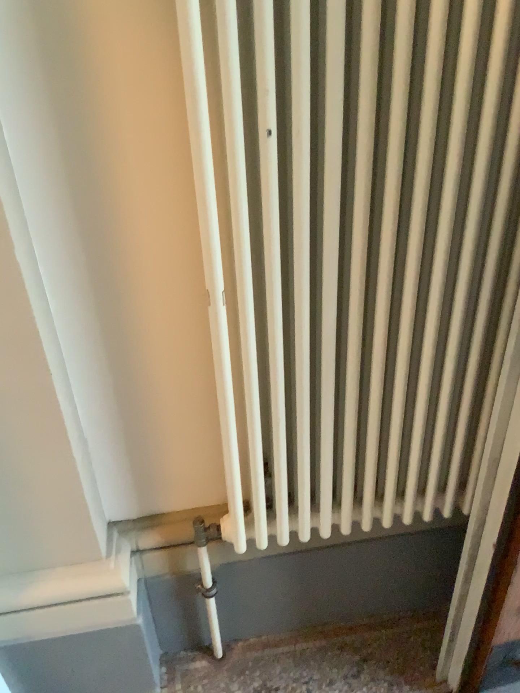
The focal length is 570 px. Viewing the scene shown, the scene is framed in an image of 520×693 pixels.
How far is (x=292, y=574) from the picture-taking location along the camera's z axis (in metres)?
1.39

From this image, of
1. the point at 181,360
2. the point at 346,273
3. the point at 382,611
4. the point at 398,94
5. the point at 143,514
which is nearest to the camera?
the point at 398,94

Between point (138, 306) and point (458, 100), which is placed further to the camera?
point (138, 306)

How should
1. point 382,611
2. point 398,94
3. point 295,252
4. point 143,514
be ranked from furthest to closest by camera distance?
point 382,611
point 143,514
point 295,252
point 398,94

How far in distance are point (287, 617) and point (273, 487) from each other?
21.2 inches

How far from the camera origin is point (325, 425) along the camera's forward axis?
1089mm

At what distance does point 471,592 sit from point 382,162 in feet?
2.82

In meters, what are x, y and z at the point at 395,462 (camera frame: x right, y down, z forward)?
(0.28, 0.25, 1.16)

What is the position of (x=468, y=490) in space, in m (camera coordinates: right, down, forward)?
(0.40, 0.29, 1.10)

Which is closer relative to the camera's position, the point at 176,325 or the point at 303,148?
the point at 303,148

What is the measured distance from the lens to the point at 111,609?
1.20 metres

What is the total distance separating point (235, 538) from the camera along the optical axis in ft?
4.03

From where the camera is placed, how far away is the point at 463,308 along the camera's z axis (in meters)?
1.01

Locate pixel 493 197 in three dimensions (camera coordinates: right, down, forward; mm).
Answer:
(361, -218, 886)

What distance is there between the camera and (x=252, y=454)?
3.60 feet

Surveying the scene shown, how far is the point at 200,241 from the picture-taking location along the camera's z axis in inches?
36.6

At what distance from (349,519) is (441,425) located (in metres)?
0.28

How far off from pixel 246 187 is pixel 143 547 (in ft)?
2.72

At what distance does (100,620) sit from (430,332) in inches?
35.2

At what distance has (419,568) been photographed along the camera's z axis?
1.48 m

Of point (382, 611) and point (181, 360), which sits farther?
point (382, 611)

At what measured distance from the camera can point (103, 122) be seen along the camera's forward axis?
86 cm

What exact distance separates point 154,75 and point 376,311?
50 centimetres
